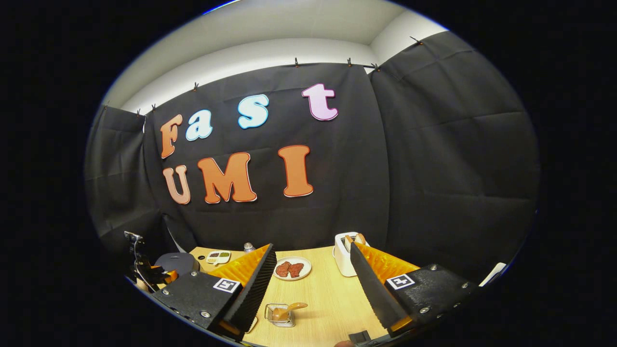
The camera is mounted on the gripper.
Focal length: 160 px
In camera coordinates, point column 230, row 145 has a depth of 800 mm.
Looking through the camera, point column 385, row 139 is about 872 mm away.
Point column 407, row 136 lies at a distance from point column 230, row 145 of about 998 mm.
From the look of it, point column 191, row 179 is 795 mm from the camera.
Looking through the camera, point column 396, row 94 is about 695 mm away.
A string stretched from point column 396, row 94 to point column 393, row 113 would measure 138 mm.
